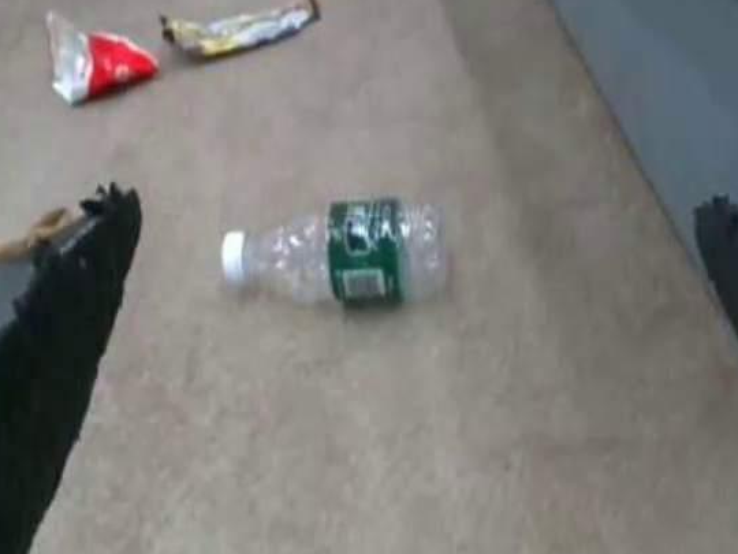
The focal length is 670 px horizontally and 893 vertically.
Q: Need depth of the spot at (140, 542) from the camera. Answer in a sentence.
A: The range from the camera to the spot at (140, 542) is 438 mm.
Q: 900 mm — is the spot at (186, 170) closer than that to the camera? Write 1 for yes and 0 for no.
A: 1
Q: Can you tell how far the spot at (660, 261) is from the camera? Answer in a sentence.
A: The spot at (660, 261) is at a depth of 521 mm.
Q: Estimate the camera's range to the spot at (64, 535). Answer in a sentence.
A: Looking through the camera, the spot at (64, 535) is about 447 mm away.
Q: Estimate the true distance between the spot at (660, 261) and the spot at (129, 147). Answer in a sentence.
A: The 3D distance between the spot at (660, 261) and the spot at (129, 147) comes to 543 mm.
Q: For the log: distance between the spot at (140, 386) and the spot at (140, 542)? Answer in a sentence.
A: Measured in 3D, the distance from the spot at (140, 386) to the spot at (140, 542) is 106 mm.
